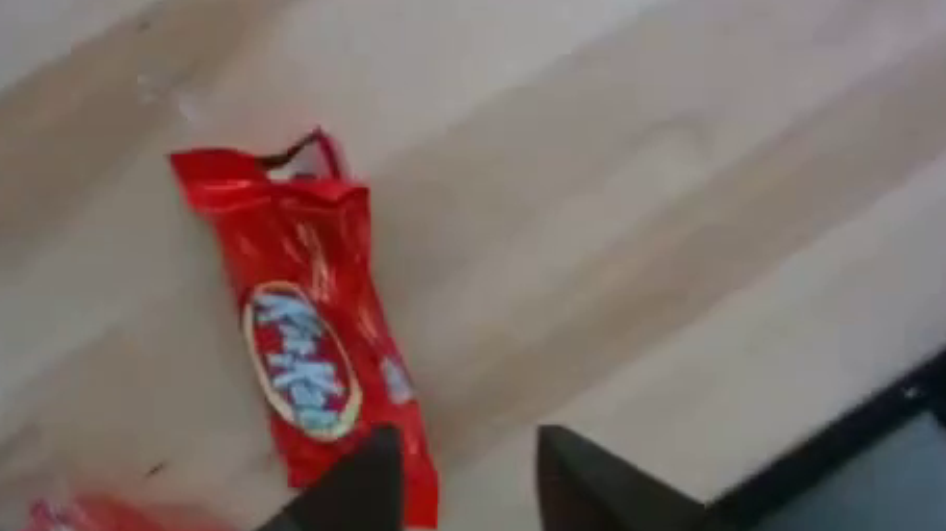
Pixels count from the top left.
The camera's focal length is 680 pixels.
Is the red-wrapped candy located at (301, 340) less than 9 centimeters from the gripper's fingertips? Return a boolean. true
